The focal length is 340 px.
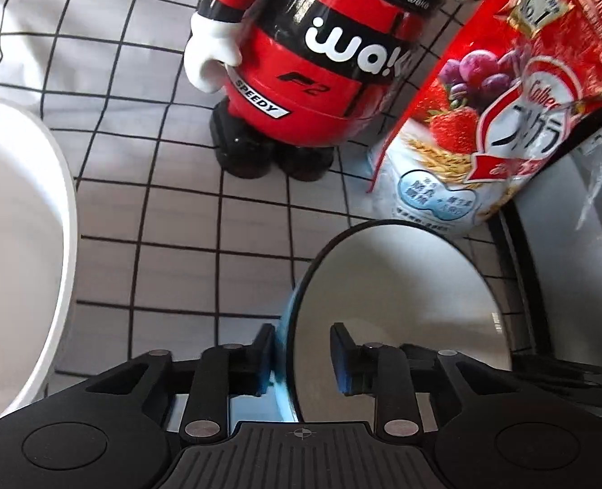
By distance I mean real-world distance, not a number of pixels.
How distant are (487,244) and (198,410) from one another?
0.334 m

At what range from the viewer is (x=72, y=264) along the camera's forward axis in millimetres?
91

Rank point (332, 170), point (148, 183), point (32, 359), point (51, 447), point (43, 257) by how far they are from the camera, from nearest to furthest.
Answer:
1. point (51, 447)
2. point (32, 359)
3. point (43, 257)
4. point (148, 183)
5. point (332, 170)

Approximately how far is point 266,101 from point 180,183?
82 millimetres

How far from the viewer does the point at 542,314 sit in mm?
254

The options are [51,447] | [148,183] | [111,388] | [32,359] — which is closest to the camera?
[51,447]

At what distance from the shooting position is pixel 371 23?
0.390 ft

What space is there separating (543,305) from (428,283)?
188mm

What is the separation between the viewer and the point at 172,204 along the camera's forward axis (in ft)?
0.647

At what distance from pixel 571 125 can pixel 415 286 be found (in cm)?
20.9

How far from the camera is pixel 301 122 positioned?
0.166 m

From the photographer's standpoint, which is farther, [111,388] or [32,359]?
[32,359]

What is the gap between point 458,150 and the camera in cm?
17.2

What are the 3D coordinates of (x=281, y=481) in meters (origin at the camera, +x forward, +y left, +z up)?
(0.046, 0.003, -0.040)

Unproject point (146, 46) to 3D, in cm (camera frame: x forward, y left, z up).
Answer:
(18.3, 10.5, 13.5)

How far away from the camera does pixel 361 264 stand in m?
0.153

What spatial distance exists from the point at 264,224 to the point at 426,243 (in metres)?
0.104

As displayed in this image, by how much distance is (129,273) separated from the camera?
0.170m

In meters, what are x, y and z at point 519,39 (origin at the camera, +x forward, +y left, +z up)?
(0.112, -0.104, 0.098)

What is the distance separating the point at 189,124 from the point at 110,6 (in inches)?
4.36

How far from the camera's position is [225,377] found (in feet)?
0.257

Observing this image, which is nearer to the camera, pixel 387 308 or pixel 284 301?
pixel 387 308

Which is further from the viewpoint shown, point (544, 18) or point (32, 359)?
point (32, 359)
